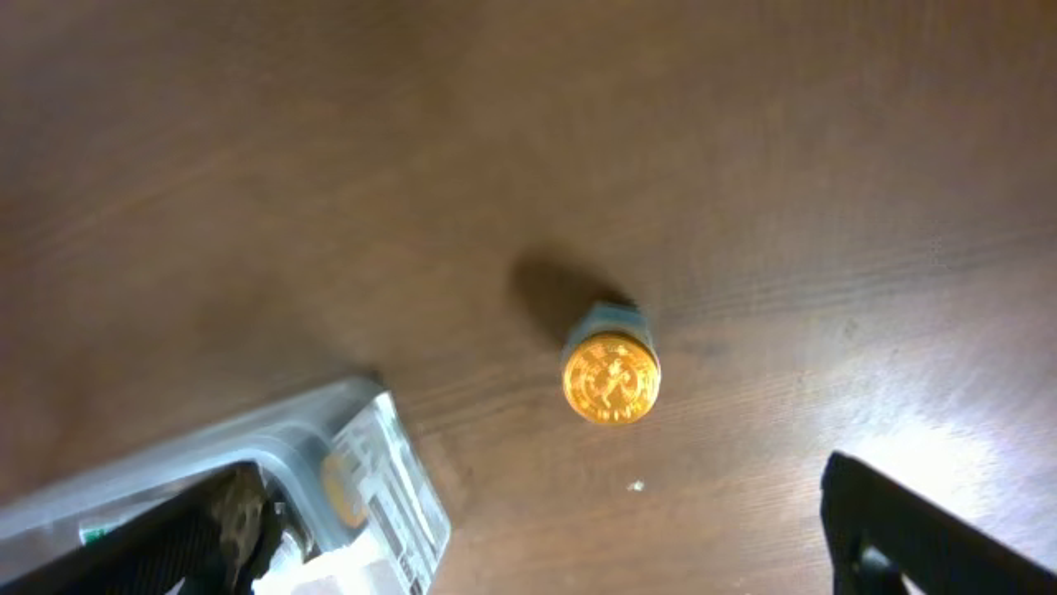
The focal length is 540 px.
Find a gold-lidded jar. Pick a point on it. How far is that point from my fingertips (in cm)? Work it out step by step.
Where the fingertips would meet: at (522, 492), depth: about 9.5 cm
Gold-lidded jar: at (611, 366), depth: about 21.9 cm
Forward = object depth - fingertip depth = 21.9 - 9.5 = 12.4 cm
Right of the fingertips: about 3.6 cm
Down from the fingertips: about -0.6 cm
Total distance = sqrt(forward^2 + right^2 + down^2) = sqrt(12.4^2 + 3.6^2 + (-0.6)^2) = 12.9 cm
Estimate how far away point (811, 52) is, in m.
0.226
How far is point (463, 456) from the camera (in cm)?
30.1
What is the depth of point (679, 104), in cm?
24.0
